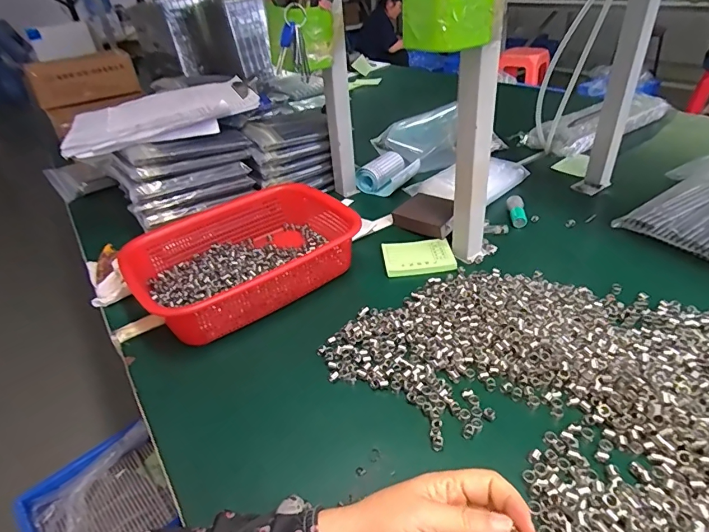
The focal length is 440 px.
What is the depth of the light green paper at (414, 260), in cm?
62.2
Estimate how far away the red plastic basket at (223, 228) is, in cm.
60.2
